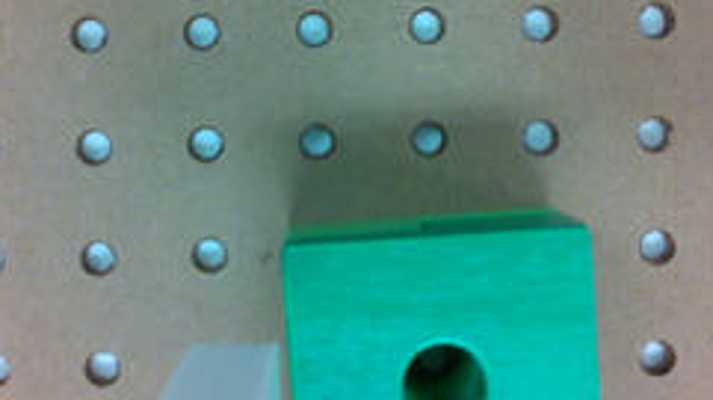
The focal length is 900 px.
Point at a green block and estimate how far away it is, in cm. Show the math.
Pixel: (445, 336)
Endpoints: (291, 365), (596, 350)
Size in the image = √((596 − 291)² + (365 − 350)²) = 305 px
True size ≈ 5.7 cm
Distance = focal length × true size / size in the image = 900 × 5.7 / 305 = 16.8 cm
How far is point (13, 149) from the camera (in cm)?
20.5
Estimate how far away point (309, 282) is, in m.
0.172
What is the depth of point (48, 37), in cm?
20.4
